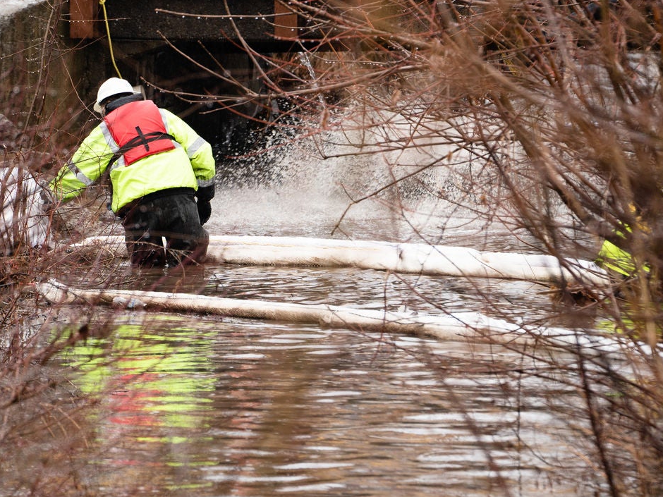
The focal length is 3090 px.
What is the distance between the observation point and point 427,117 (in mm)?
14566

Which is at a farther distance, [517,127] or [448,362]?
[448,362]

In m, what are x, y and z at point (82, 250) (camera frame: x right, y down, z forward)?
(-1.07, 0.01, 13.26)

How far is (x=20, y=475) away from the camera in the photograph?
789 cm

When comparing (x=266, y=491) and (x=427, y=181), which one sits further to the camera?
(x=427, y=181)

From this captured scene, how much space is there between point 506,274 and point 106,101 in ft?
10.8

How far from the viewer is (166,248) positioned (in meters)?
14.3

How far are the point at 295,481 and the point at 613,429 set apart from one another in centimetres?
190

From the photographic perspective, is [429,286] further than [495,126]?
Yes

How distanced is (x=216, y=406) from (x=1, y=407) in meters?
5.37

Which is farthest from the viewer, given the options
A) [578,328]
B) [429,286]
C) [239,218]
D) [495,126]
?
[239,218]

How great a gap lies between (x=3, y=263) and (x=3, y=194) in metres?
1.10

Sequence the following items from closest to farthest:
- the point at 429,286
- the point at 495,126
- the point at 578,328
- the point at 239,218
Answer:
the point at 578,328 → the point at 495,126 → the point at 429,286 → the point at 239,218

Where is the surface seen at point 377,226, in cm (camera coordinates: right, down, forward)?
(29, -14, 1933)

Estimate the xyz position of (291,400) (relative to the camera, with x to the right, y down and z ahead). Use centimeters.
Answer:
(-15, 58, 1186)

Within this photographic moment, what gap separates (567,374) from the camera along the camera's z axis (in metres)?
10.6

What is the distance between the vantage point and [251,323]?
47.5ft

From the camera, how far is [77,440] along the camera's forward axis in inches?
323

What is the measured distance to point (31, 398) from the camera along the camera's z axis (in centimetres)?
781

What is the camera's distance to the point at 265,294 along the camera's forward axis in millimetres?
16054

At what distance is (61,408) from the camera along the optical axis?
30.1 ft

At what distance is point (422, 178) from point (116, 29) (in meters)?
3.83

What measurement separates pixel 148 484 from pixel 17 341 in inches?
31.5
